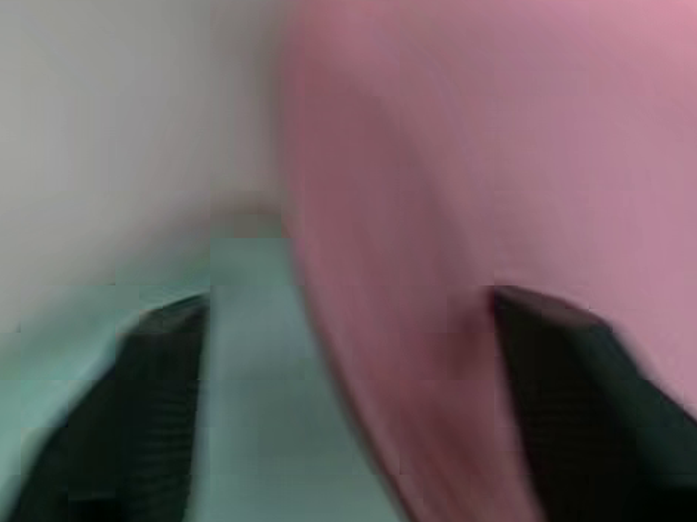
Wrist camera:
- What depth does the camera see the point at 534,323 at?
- about 8.8cm
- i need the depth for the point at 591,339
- about 7.9cm
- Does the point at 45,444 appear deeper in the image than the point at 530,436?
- no
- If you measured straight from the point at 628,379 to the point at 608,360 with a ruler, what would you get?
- about 0.3cm
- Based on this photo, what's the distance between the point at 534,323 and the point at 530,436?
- about 1.7cm
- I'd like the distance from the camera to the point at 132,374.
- about 7.0cm
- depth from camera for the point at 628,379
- about 7.3cm
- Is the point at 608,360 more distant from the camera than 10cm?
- no
